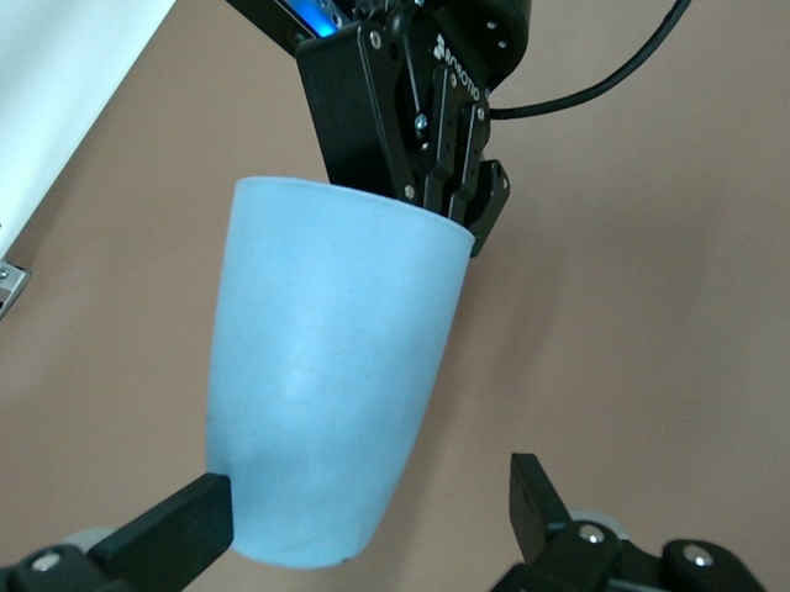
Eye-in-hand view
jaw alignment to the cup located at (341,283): Left: 0.6cm; up: 7.0cm.
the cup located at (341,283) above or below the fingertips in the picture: Above.
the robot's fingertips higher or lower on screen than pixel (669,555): Higher.
